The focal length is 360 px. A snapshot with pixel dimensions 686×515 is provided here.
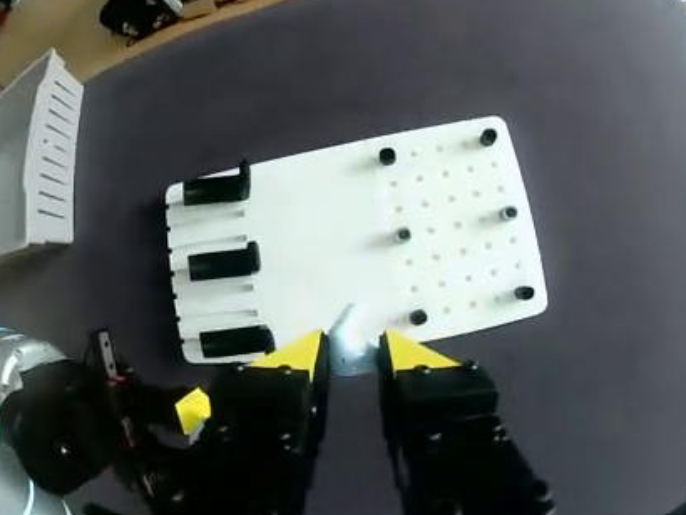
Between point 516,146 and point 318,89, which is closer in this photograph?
point 516,146

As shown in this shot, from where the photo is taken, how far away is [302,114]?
28.1 centimetres

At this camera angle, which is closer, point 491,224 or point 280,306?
point 491,224

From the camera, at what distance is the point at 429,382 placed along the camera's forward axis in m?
0.079

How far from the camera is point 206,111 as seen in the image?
29.9 centimetres

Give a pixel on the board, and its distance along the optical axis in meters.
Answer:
[318, 236], 0.265 meters

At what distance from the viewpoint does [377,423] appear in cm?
26.0

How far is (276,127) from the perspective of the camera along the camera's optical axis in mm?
284

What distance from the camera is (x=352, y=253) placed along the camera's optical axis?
0.855 feet

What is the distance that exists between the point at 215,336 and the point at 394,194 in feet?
0.564

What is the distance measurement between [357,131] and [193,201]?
0.144 meters

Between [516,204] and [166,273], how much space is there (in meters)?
0.302

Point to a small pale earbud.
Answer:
[343,326]

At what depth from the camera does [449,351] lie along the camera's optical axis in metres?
0.253

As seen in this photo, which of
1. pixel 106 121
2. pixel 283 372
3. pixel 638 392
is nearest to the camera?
pixel 283 372

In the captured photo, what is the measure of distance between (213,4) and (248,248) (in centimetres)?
146.3

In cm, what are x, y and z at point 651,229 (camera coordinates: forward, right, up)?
(22.4, 27.1, 1.3)

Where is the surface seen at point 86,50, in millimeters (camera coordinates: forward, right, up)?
(1343, -1491, 1080)

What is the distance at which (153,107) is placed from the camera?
1.024ft
